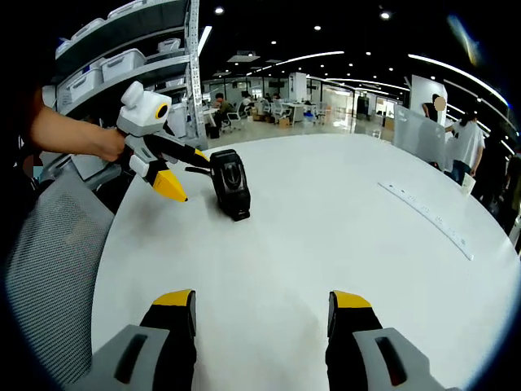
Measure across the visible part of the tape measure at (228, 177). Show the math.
Actual size: about 11.1 cm
Opposite edges: (221, 150), (239, 220)
Apparent size = sqrt((239 - 221)^2 + (220 - 150)^2) = 72 px
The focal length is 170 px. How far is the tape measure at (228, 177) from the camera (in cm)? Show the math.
Distance = focal length * actual size / apparent size = 170 * 11.1 / 72 = 26.2 cm
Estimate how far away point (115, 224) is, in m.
0.255
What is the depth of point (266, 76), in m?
4.860
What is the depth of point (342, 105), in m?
4.950
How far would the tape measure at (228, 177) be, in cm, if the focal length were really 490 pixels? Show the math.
Distance = focal length * actual size / apparent size = 490 * 11.1 / 72 = 75.5 cm
